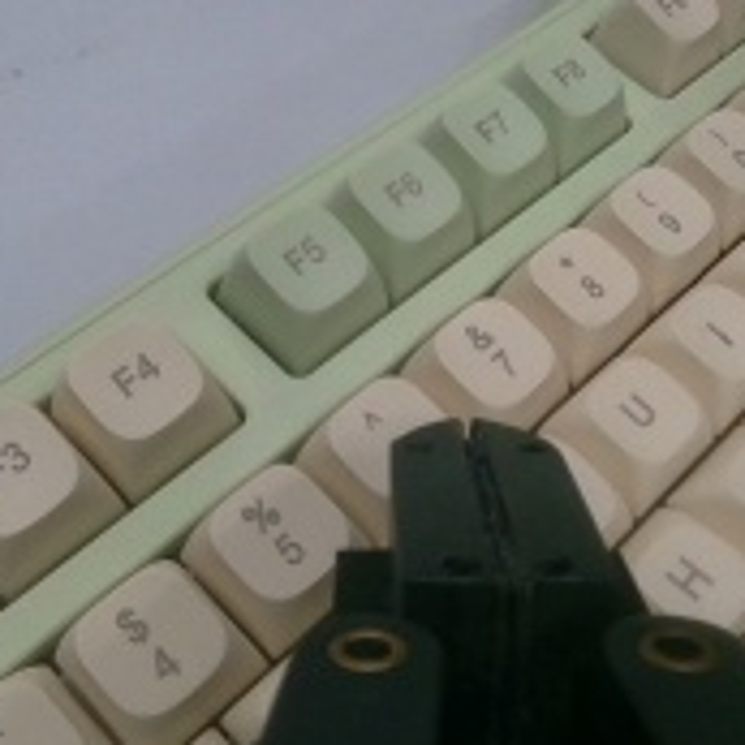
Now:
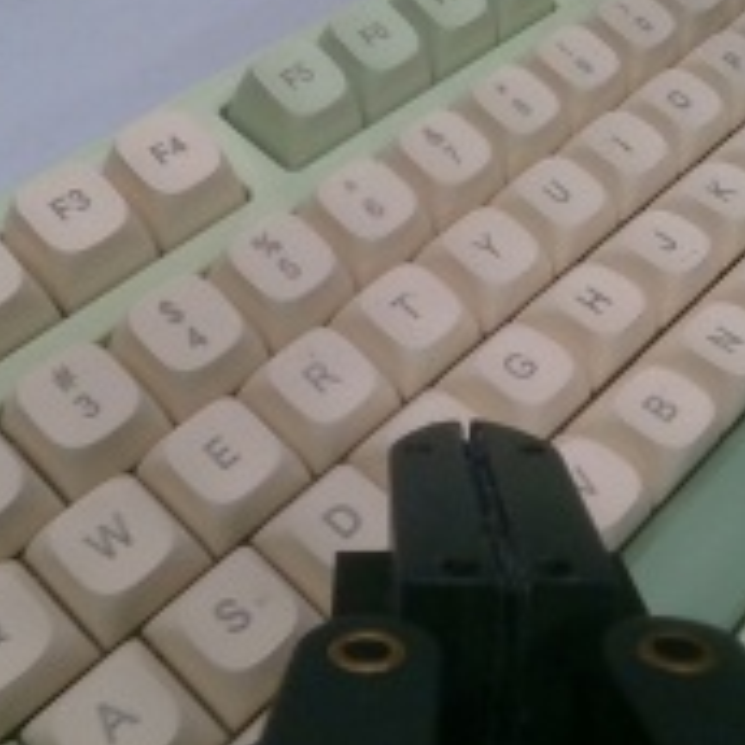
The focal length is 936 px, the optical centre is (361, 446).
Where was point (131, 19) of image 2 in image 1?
[113, 121]
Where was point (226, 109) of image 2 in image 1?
[216, 287]
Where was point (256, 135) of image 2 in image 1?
[252, 326]
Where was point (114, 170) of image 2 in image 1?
[63, 409]
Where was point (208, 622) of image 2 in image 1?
out of view
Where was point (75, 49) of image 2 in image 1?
[45, 163]
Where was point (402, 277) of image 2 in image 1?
hidden
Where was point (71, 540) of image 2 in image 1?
out of view
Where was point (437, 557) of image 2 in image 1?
on the gripper
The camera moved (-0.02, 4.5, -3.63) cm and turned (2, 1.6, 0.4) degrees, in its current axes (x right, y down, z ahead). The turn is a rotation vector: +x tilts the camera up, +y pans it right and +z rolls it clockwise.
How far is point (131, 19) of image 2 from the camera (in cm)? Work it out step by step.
Same point in image 1: (113, 121)
Lens distortion: small
Corrected for the turn = (113, 121) rotated by (-2, -1.6, -0.4) degrees = (86, 157)
Shift in y = 157 - 19 = 138 px
Pixels from centre = 157 - 446 = -289 px
Depth = (focal length * move down - pixels from centre * move ahead) / shift = (936 * 4.5 - (-289) * (-3.63)) / 138 = (4212 - 1049.07) / 138 = 3162.93 / 138 = 22.9 cm
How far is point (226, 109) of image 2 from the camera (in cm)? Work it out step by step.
Same point in image 1: (216, 287)
Lens distortion: small
Corrected for the turn = (216, 287) rotated by (-2, -1.6, -0.4) degrees = (189, 321)
Shift in y = 321 - 109 = 212 px
Pixels from centre = 321 - 446 = -125 px
Depth = (focal length * move down - pixels from centre * move ahead) / shift = (936 * 4.5 - (-125) * (-3.63)) / 212 = (4212 - 453.75) / 212 = 3758.25 / 212 = 17.7 cm
